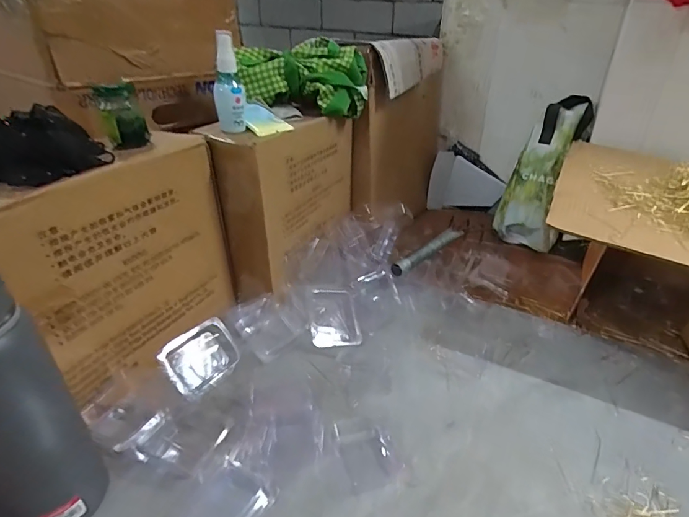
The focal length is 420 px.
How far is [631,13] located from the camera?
67.8 centimetres

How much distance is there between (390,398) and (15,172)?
0.452m

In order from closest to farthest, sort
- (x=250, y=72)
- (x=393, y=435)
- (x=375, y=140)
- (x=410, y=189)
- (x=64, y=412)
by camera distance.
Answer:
(x=64, y=412) → (x=393, y=435) → (x=250, y=72) → (x=375, y=140) → (x=410, y=189)

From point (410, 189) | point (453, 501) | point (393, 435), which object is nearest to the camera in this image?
point (453, 501)

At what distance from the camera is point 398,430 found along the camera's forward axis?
19.22 inches

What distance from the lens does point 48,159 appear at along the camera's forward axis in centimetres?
41.6

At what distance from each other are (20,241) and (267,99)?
0.405 m

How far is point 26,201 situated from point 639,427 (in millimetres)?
694

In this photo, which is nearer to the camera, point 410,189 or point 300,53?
point 300,53

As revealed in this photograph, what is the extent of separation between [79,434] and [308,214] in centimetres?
43.4

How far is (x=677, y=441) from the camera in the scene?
0.464 metres

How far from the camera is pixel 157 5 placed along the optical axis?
0.663 meters

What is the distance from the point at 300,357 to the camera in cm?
57.1

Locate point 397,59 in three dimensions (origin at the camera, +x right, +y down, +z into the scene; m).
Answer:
(0.097, -0.356, 0.745)

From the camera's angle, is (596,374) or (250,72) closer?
(596,374)

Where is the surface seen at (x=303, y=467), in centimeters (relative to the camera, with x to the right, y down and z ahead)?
(-4.1, 22.1, 45.1)

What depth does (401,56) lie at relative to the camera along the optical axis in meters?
0.756

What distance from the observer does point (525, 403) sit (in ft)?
1.700

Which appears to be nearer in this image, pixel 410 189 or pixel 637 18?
pixel 637 18

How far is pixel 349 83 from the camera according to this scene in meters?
0.674

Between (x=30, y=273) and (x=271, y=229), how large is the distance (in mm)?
279

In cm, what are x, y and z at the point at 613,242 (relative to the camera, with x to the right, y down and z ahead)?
(33.1, -2.0, 48.6)

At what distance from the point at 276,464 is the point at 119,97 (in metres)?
0.439
